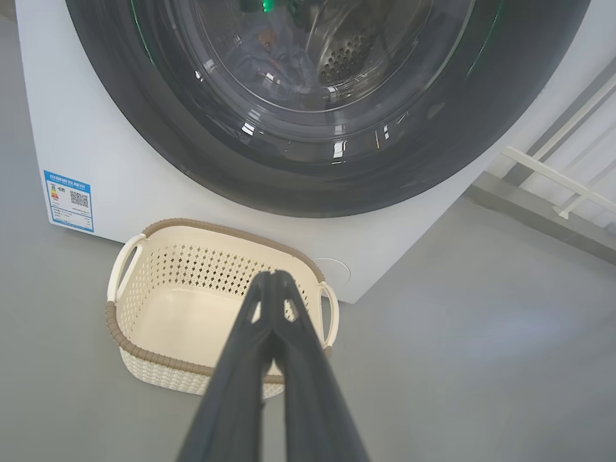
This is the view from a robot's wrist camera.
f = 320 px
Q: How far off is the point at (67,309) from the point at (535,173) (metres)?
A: approx 1.633 metres
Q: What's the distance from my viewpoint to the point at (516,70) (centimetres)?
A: Depth: 30.5 centimetres.
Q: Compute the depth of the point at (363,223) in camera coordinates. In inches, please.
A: It's roughly 19.5 inches from the lens.
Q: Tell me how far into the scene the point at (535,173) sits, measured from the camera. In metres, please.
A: I'd say 1.360 metres.
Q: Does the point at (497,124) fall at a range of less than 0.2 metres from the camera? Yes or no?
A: No
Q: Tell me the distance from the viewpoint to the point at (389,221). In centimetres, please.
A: About 49.2 centimetres from the camera.
